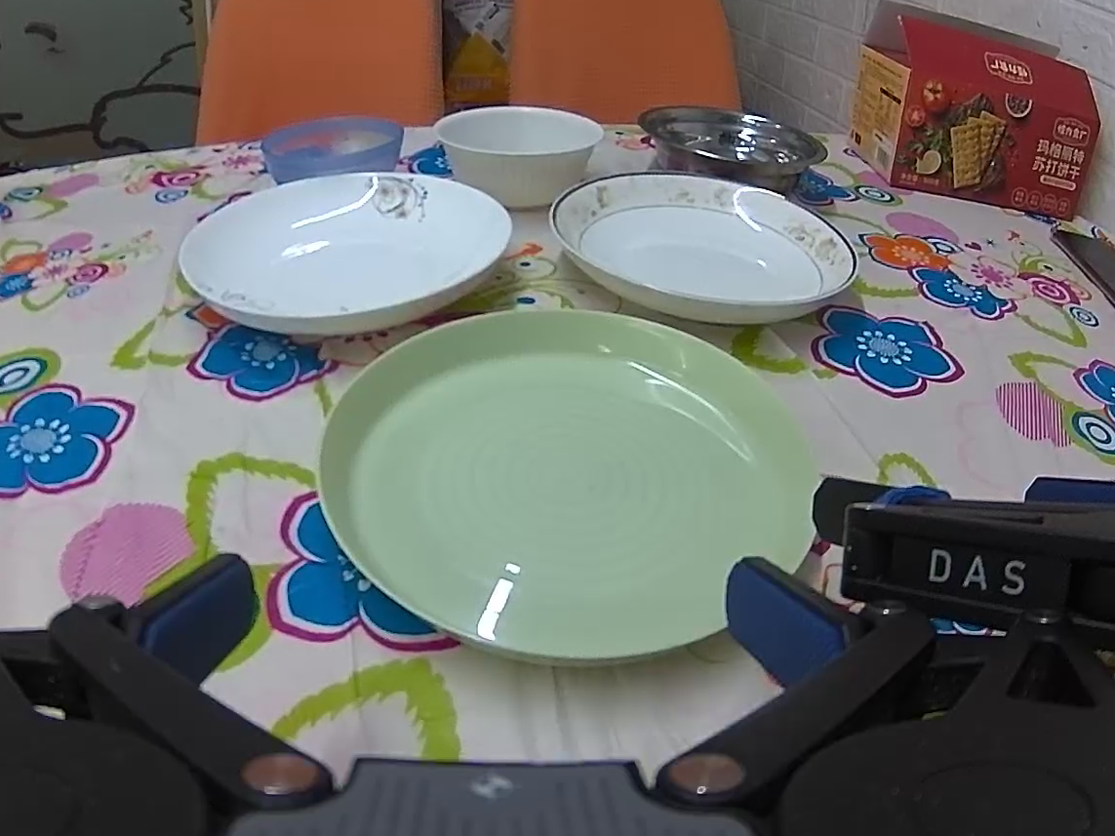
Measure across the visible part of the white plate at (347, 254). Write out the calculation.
Actual span ≈ 16.7 cm
Edge pixels: (184, 276), (510, 231)
Apparent span = √((510 - 184)² + (276 - 231)²) = 329 px
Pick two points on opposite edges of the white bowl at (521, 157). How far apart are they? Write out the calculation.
Actual span ≈ 8.7 cm
Edge pixels: (448, 157), (589, 157)
Apparent span = 589 - 448 = 141 px
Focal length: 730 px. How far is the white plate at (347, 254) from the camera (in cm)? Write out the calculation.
Depth = focal length · actual span / apparent span = 730 · 16.7 / 329 = 37.1 cm
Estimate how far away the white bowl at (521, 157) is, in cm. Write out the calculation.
Depth = focal length · actual span / apparent span = 730 · 8.7 / 141 = 45.0 cm
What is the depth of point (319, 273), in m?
0.385
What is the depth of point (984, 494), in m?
0.249
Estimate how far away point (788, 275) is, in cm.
38.5
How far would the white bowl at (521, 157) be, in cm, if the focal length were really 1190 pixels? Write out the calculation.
Depth = focal length · actual span / apparent span = 1190 · 8.7 / 141 = 73.4 cm
